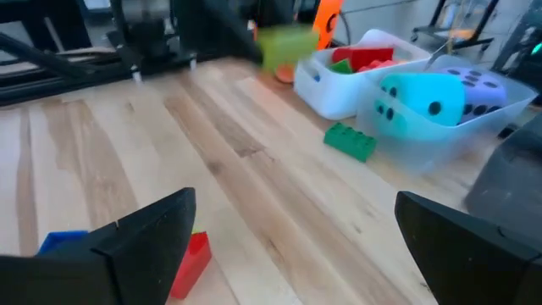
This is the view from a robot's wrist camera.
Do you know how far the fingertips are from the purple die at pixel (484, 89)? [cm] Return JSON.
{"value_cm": 36.8}
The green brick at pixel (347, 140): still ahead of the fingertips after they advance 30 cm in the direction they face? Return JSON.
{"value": false}
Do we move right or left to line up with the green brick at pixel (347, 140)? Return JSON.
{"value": "right"}
